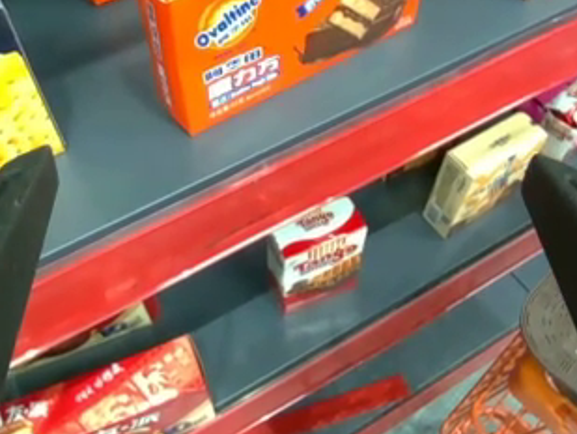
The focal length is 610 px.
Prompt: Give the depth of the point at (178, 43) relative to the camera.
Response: 29.6 centimetres

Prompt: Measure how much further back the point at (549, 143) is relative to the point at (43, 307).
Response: 47.2 centimetres

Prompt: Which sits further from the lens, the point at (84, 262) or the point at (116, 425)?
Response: the point at (116, 425)

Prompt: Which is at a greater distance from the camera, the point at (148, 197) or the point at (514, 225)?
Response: the point at (514, 225)

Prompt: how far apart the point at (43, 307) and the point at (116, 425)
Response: 30.8 centimetres

